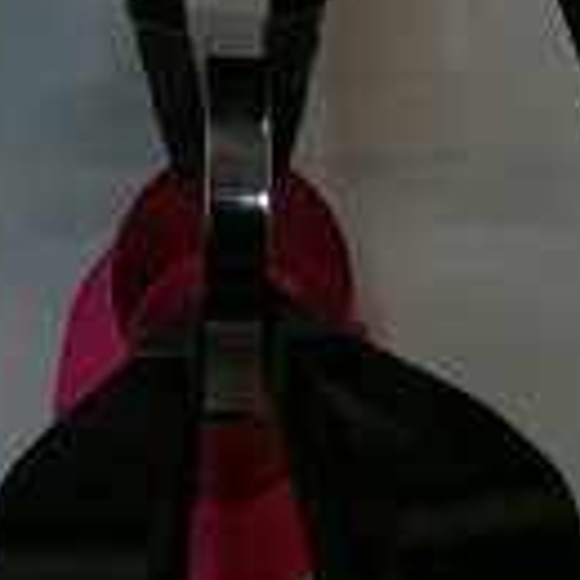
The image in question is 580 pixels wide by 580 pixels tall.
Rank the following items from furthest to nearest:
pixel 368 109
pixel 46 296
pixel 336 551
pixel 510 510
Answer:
1. pixel 368 109
2. pixel 46 296
3. pixel 336 551
4. pixel 510 510

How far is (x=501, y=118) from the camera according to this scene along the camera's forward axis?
0.236m

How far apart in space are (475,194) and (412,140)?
0.077ft

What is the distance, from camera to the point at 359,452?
0.087 meters

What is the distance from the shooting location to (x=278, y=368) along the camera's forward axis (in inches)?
5.11

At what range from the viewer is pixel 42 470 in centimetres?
8.3

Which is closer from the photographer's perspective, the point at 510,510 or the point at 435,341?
the point at 510,510

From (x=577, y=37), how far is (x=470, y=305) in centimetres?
10.5

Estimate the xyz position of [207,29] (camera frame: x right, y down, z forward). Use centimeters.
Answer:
(-3.0, -7.0, 24.4)

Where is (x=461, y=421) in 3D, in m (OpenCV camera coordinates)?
(0.021, 0.012, 0.091)

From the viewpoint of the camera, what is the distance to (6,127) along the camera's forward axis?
0.217 meters

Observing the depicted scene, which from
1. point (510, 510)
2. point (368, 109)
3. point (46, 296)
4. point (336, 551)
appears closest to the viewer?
point (510, 510)

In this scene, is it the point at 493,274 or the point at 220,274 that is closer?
the point at 220,274

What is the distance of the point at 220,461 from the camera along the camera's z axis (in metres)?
0.149

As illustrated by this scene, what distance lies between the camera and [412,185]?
21.9 cm

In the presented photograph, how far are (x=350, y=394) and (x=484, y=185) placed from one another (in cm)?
13.8

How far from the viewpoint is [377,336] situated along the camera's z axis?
0.639 feet

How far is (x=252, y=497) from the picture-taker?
15.6cm

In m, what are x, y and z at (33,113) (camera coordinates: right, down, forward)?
(-0.084, -0.043, 0.220)

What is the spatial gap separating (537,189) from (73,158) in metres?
0.145

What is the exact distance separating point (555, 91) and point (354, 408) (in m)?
0.179

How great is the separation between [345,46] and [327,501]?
0.156m

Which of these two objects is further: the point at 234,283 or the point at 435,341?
the point at 435,341
